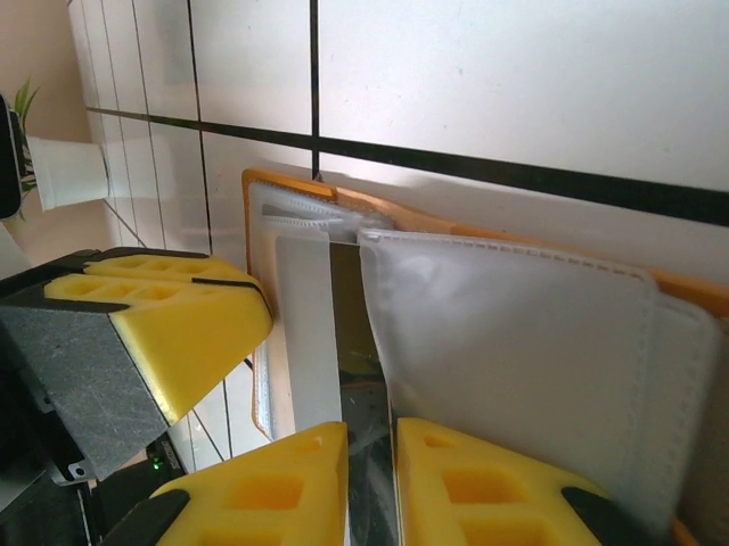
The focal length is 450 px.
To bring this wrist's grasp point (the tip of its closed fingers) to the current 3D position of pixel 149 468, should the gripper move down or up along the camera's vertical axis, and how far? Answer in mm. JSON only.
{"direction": "down", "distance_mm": 145}

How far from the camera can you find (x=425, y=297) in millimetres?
84

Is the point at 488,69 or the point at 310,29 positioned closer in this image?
the point at 488,69

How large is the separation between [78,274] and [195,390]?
56mm

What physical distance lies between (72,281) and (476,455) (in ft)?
0.41

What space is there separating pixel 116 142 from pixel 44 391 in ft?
1.03

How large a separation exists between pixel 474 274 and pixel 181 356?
8.5 cm

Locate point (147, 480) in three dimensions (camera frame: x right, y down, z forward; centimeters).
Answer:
(-20.0, 18.8, 41.2)

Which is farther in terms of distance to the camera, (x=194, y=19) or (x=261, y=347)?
(x=194, y=19)

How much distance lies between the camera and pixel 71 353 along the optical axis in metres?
0.12

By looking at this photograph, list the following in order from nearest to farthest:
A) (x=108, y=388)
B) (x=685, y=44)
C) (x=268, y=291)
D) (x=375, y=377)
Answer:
(x=685, y=44) < (x=375, y=377) < (x=108, y=388) < (x=268, y=291)

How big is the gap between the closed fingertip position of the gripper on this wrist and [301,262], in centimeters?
5.0

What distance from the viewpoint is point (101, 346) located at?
0.12 metres

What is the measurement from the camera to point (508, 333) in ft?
0.24

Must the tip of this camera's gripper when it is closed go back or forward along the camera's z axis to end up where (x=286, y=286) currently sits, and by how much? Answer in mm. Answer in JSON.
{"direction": "forward", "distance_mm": 36}

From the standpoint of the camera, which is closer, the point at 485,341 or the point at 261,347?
the point at 485,341

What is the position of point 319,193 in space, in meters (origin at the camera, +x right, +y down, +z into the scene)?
(-0.012, -0.022, 0.119)

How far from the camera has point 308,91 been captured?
0.12m

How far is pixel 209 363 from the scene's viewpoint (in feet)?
0.42

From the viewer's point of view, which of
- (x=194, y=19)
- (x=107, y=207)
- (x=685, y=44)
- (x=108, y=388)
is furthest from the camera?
(x=107, y=207)

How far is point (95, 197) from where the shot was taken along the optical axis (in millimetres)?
467

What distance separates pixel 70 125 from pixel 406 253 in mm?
602

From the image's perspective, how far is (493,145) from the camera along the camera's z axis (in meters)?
0.07

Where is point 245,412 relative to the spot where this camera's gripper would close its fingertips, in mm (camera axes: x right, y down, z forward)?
(-61, 32, 129)

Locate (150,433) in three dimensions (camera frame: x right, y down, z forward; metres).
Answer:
(-0.059, 0.044, 0.124)

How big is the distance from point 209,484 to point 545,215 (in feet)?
0.21

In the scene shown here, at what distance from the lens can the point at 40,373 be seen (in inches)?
4.76
